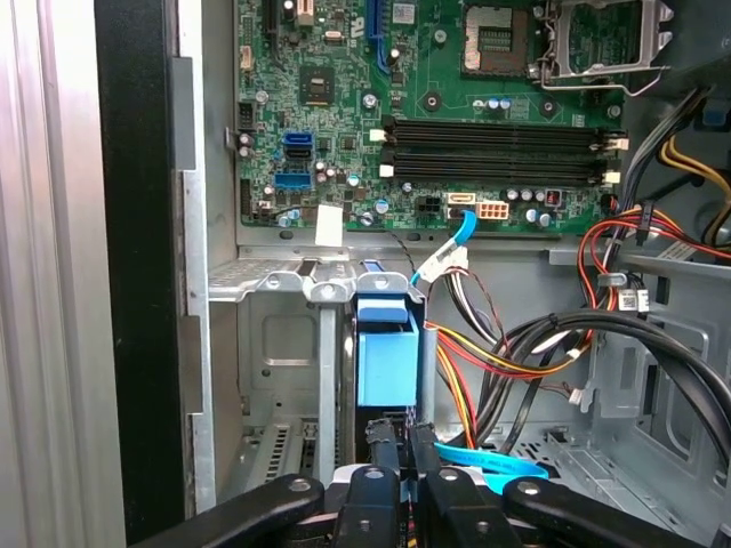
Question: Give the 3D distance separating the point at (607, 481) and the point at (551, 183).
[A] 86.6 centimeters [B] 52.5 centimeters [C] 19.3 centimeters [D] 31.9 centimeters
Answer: [C]

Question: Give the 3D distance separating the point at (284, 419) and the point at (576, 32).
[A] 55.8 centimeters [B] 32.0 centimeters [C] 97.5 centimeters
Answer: [B]

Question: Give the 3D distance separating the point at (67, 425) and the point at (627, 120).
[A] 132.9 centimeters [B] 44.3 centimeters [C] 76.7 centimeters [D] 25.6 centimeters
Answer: [B]

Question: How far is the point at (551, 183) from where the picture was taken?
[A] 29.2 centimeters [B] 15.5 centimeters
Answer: [A]

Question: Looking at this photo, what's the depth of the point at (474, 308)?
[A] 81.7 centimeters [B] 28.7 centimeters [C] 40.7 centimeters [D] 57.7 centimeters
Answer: [B]

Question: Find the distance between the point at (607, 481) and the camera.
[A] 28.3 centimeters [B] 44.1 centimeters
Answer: [A]

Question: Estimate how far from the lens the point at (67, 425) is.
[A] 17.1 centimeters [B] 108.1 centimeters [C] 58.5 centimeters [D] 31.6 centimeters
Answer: [D]

